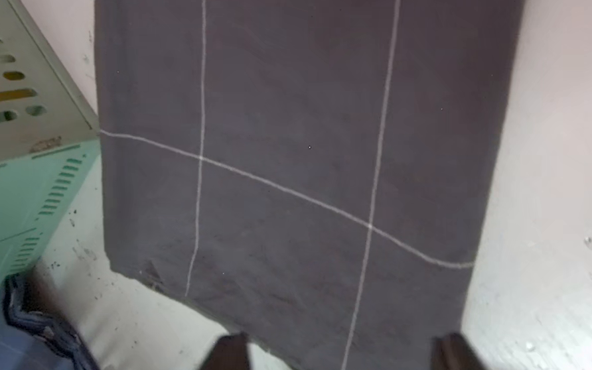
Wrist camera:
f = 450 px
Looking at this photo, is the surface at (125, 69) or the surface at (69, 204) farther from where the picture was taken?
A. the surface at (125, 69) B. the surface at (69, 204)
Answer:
B. the surface at (69, 204)
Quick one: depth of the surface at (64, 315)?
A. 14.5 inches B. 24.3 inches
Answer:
A. 14.5 inches
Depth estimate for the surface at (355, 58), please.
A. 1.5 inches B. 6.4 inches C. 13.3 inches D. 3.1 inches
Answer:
B. 6.4 inches
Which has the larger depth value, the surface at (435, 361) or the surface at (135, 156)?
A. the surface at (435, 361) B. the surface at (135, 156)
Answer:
B. the surface at (135, 156)
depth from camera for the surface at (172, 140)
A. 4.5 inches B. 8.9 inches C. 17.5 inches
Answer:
B. 8.9 inches
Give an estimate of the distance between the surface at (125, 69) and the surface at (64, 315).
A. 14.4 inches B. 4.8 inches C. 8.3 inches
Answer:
C. 8.3 inches
